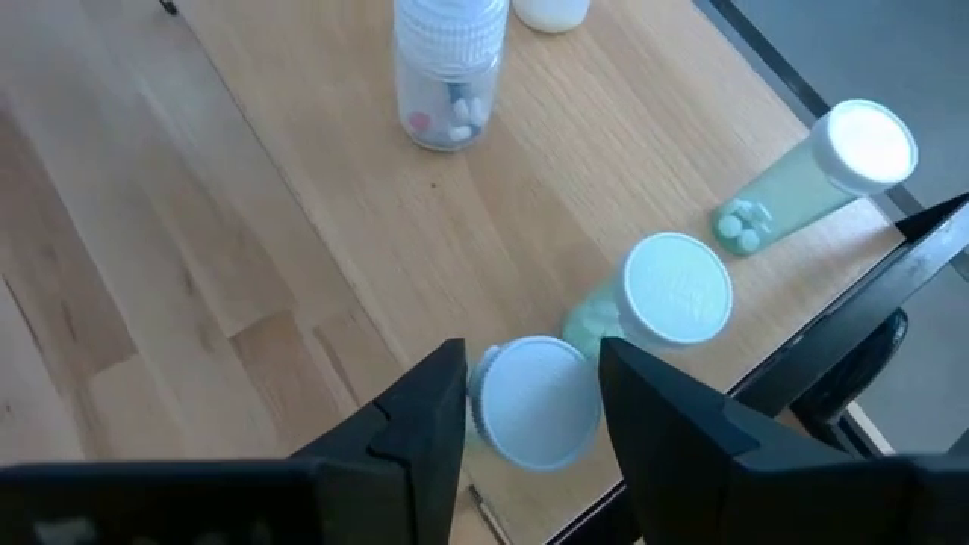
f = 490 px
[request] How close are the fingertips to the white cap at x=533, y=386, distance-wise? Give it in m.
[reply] It's 0.012 m.
